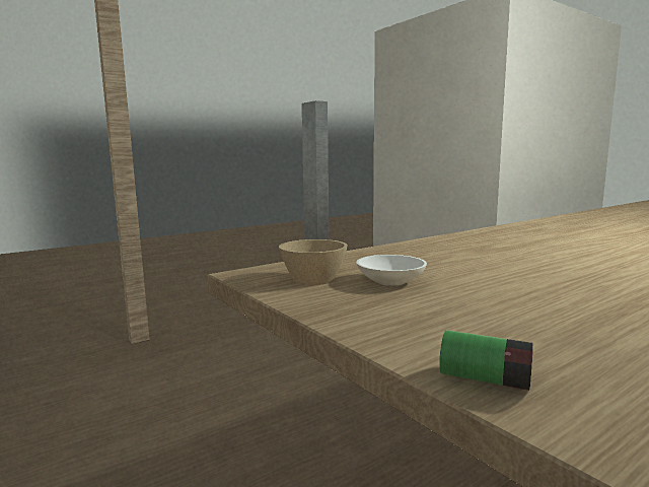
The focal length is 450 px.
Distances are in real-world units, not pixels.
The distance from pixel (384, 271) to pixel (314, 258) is 8.8 cm.
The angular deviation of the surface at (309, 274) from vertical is 25°.
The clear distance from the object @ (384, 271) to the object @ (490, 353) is 19.2 cm.
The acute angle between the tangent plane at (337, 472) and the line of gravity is 90°.
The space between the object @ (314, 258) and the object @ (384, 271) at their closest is 1.7 cm.
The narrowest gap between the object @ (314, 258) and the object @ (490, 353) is 23.3 cm.
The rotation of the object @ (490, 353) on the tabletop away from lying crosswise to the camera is 25°.
